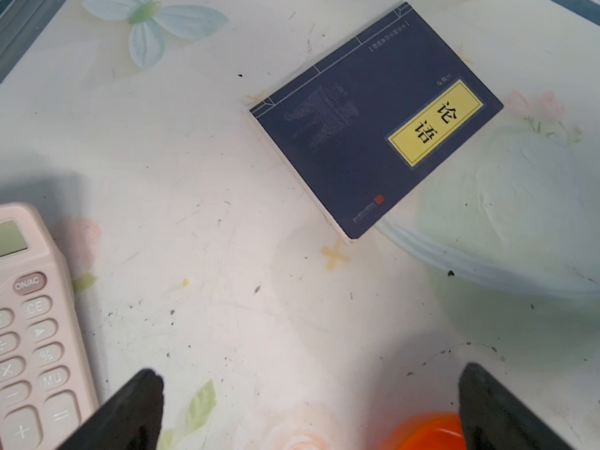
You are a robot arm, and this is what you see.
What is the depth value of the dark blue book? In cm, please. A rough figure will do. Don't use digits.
Twenty-eight centimetres.
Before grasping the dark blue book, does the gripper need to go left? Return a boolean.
False
